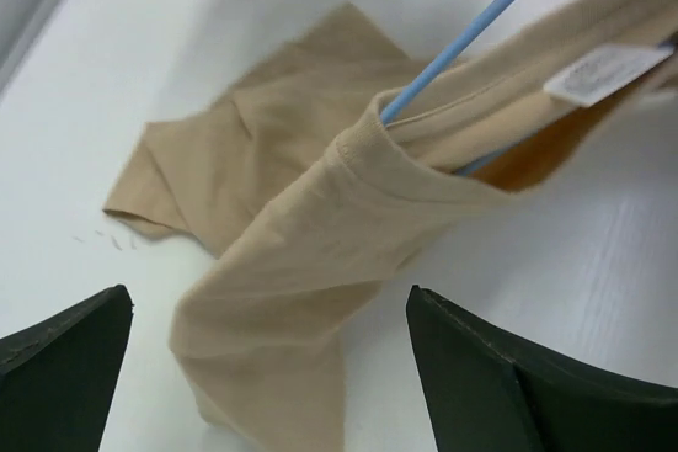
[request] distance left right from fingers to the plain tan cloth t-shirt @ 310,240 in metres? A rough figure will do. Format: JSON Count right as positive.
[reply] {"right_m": 0.02}
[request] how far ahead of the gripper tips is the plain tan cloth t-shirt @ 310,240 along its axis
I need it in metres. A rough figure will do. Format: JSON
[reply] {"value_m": 0.07}
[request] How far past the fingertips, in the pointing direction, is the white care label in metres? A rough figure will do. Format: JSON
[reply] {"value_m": 0.09}
